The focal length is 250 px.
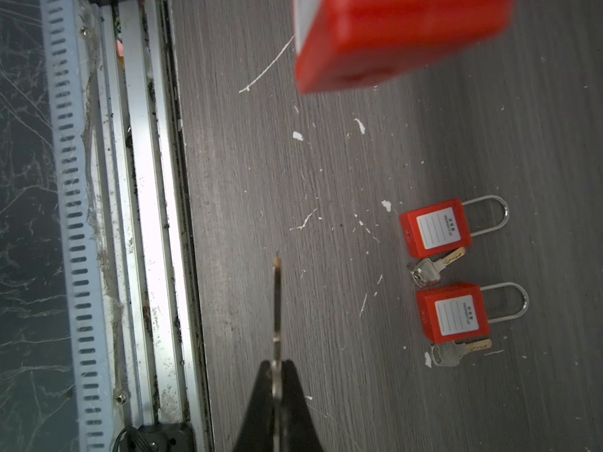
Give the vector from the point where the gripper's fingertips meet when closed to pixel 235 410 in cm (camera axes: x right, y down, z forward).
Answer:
(-5.4, 11.6, 14.6)

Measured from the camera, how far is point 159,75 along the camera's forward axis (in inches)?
9.92

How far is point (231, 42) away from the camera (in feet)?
0.84

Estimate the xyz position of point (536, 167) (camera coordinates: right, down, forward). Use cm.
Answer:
(21.0, -4.9, 25.0)

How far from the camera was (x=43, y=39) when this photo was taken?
248mm

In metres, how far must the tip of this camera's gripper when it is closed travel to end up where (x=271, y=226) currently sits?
0.16

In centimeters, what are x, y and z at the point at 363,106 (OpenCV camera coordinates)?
(5.8, -10.8, 25.2)

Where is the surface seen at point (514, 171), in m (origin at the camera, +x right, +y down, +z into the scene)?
(0.192, -0.046, 0.250)

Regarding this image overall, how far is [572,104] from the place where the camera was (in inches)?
9.94

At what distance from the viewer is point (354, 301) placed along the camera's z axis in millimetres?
244

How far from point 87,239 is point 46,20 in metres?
0.23

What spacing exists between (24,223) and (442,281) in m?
0.42

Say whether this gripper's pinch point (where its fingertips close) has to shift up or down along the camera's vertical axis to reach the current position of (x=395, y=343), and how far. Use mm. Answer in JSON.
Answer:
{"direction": "down", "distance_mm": 51}

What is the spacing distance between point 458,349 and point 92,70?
0.44 metres

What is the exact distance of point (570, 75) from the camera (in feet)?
0.83

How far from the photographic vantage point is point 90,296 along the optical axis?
0.24 meters

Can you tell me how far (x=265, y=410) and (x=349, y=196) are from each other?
0.20 m

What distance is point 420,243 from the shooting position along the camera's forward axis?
0.23 meters

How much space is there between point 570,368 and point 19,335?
20.75 inches

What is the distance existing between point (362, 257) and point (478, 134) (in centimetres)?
15.0

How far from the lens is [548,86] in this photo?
25.3cm

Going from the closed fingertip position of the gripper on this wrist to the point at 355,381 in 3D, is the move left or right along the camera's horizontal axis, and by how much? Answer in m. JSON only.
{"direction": "right", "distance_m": 0.059}
